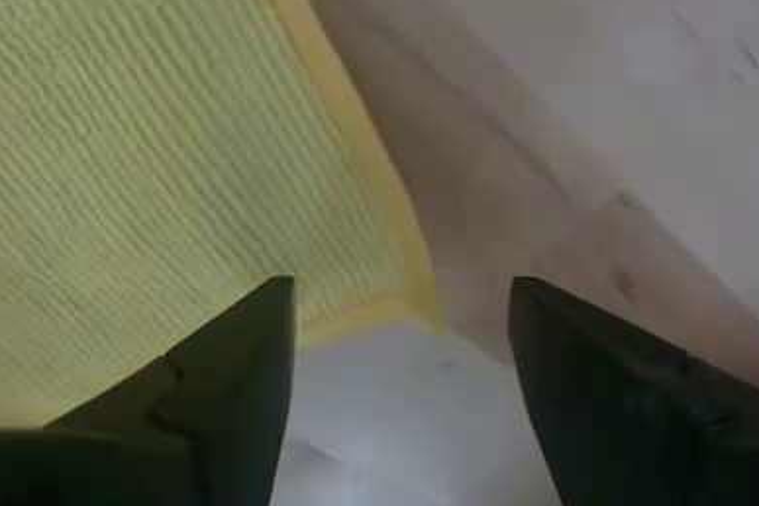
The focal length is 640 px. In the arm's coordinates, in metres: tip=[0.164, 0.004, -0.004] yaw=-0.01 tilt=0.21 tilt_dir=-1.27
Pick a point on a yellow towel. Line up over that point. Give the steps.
Yellow towel: pixel (48, 144)
Where the gripper would land: (397, 262)
Offset right in the image ≈ -0.057 m
Offset up in the image ≈ 0.026 m
Image right, in the arm's axes = (cos(yaw), sin(yaw)) = (cos(-0.01), sin(-0.01)) = (1.000, -0.010)
Image up, in the arm's axes = (-sin(yaw), cos(yaw)) = (0.010, 1.000)
Move = offset right · image right + offset up · image up = -0.057 · (1.000, -0.010) + 0.026 · (0.010, 1.000) = (-0.057, 0.027) m
Goal = tip + move = (0.164, 0.004) + (-0.057, 0.027) = (0.107, 0.031) m
Distance to move = √((-0.057)² + 0.027²) = 0.063 m
Lined up before the move (within 0.02 m)? 0.063 ≥ 0.02, so no
